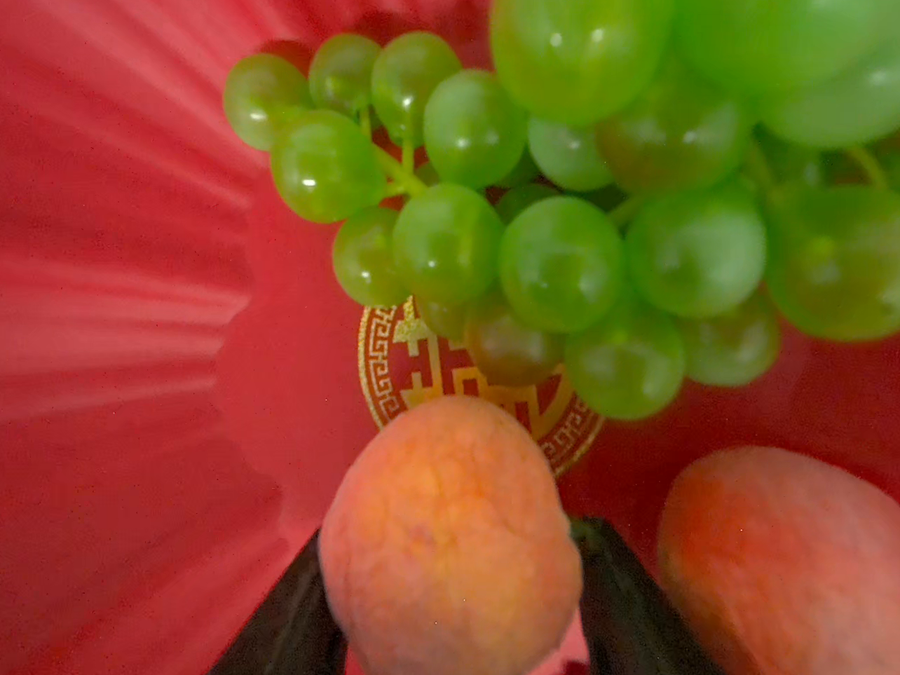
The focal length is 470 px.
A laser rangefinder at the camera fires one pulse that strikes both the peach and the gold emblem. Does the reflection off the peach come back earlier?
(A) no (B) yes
B
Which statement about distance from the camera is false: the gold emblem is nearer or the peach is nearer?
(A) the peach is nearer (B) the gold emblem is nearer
B
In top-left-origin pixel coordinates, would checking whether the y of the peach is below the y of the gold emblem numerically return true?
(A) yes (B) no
B
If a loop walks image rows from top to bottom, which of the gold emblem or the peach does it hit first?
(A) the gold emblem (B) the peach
A
